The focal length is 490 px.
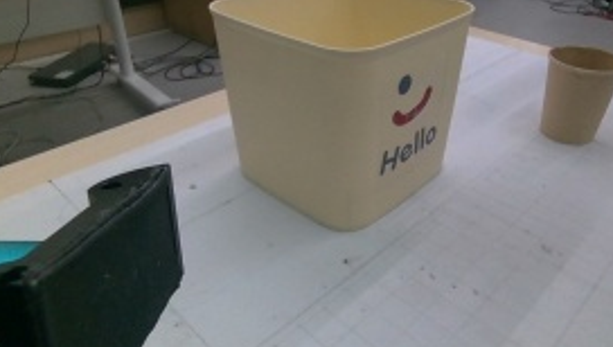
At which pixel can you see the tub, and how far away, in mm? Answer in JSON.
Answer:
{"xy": [345, 98], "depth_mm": 307}

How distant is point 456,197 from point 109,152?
323mm

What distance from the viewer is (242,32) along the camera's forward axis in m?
0.341

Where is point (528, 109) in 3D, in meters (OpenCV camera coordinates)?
(0.267, -0.077, 0.560)

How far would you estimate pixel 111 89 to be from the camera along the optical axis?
7.281 feet

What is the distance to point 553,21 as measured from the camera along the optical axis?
2.992 metres

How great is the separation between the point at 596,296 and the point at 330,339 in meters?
0.181

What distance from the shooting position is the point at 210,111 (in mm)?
554

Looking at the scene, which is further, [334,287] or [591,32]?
[591,32]

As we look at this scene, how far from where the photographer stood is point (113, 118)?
197.4cm

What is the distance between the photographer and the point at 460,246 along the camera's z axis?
354 mm

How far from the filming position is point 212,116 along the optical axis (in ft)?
1.780

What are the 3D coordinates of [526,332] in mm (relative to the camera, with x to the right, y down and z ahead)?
(134, 97, 287)

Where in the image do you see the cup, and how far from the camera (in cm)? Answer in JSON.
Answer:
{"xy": [580, 93], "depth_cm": 43.7}

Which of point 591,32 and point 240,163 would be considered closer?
point 240,163

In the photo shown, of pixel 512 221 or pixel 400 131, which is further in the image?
pixel 512 221

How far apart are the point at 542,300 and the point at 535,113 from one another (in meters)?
0.309

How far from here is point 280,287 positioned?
0.326 metres

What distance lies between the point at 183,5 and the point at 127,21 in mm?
311
